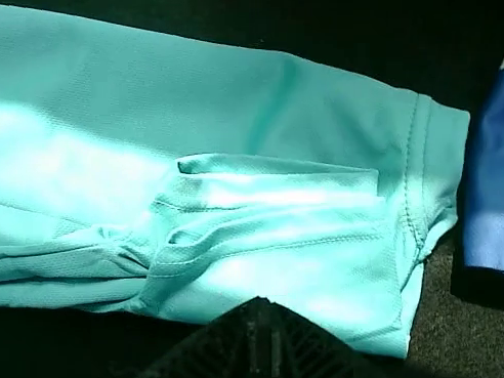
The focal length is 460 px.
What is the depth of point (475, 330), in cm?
25.8
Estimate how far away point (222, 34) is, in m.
0.247
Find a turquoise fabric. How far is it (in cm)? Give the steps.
Pixel: (166, 176)
Edge pixels: (183, 320), (216, 46)
Size in pixels = sqrt((216 - 183)^2 + (320 - 46)^2) = 276 px
True size ≈ 14.2 cm
Distance = focal length * true size / size in pixels = 460 * 14.2 / 276 = 23.7 cm
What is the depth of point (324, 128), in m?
0.240
